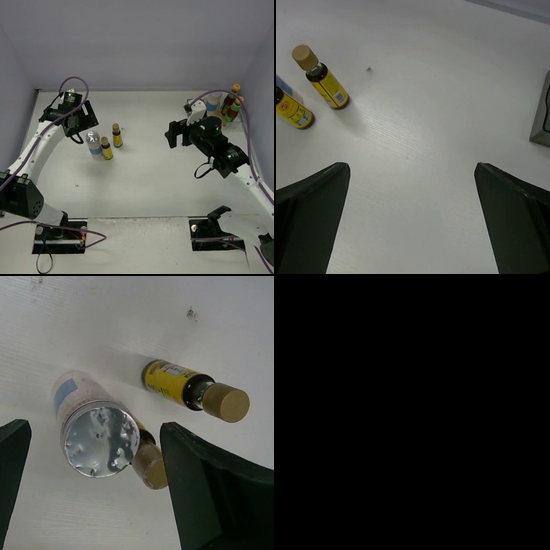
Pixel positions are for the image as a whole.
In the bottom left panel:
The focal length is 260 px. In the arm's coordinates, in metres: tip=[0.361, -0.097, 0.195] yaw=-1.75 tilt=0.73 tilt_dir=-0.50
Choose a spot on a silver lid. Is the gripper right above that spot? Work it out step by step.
Silver lid: pixel (99, 442)
Where the gripper would land: (84, 413)
Offset right in the picture: about 0.011 m
Offset up in the picture: about -0.021 m
Picture right, in the arm's axes = (cos(yaw), sin(yaw)) = (cos(-1.75), sin(-1.75)) = (-0.178, -0.984)
Picture up, in the arm's axes = (-sin(yaw), cos(yaw)) = (0.984, -0.178)
Move = offset right * picture right + offset up * picture up = 0.011 * (-0.178, -0.984) + (-0.021) * (0.984, -0.178) = (-0.023, -0.007) m
Goal = tip + move = (0.361, -0.097) + (-0.023, -0.007) = (0.338, -0.104) m
Length of the move = sqrt((-0.023)^2 + (-0.007)^2) = 0.024 m
Lined up (within 0.02 m)? 0.024 >= 0.02, so no
